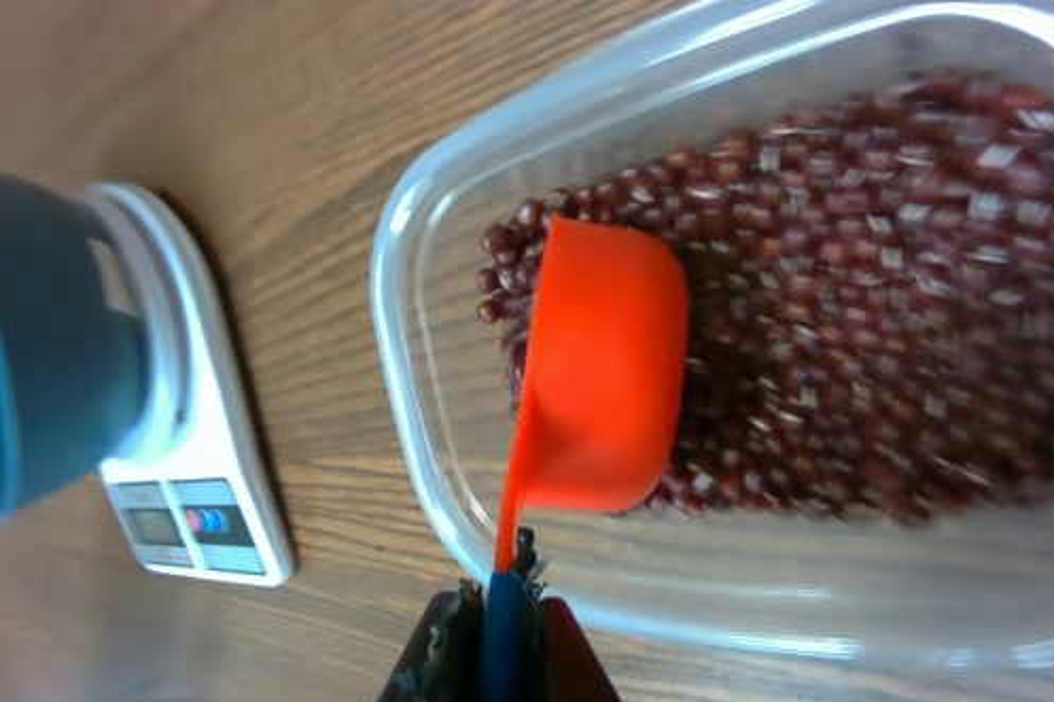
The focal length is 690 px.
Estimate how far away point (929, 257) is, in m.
0.14
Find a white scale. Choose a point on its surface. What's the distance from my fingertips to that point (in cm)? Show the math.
Where the fingertips would meet: pixel (518, 631), depth ≈ 9.5 cm
White scale: pixel (183, 476), depth ≈ 36.4 cm
Ahead = object depth - fingertip depth = 36.4 - 9.5 = 26.9 cm
Right of the fingertips ≈ -17.9 cm
Down from the fingertips ≈ 1.7 cm
Total distance = √(ahead² + right² + down²) = √(26.9² + (-17.9)² + 1.7²) = 32.4 cm
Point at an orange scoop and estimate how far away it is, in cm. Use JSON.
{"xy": [613, 300], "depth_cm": 13.6}
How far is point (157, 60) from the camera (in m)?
0.34
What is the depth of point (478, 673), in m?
0.07
